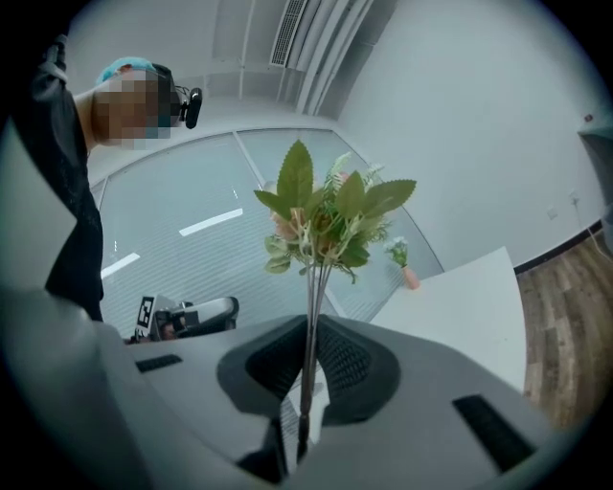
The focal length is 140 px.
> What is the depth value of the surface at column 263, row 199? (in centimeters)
11.2 cm
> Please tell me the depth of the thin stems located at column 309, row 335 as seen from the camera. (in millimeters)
97 mm
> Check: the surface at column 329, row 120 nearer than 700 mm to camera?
nope
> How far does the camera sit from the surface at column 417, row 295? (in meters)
0.601 m
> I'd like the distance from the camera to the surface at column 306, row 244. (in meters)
0.113 m
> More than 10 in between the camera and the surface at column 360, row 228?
nope
